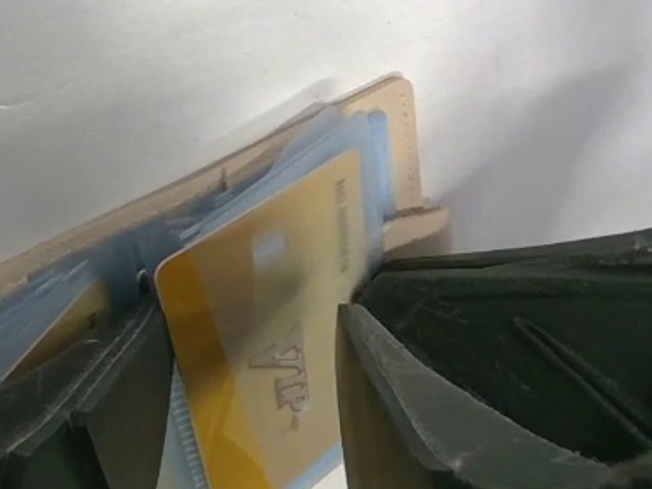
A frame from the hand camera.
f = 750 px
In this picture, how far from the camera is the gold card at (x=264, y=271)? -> 16.3 cm
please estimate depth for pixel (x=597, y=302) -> 16.1 cm
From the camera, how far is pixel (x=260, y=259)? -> 16.1 cm
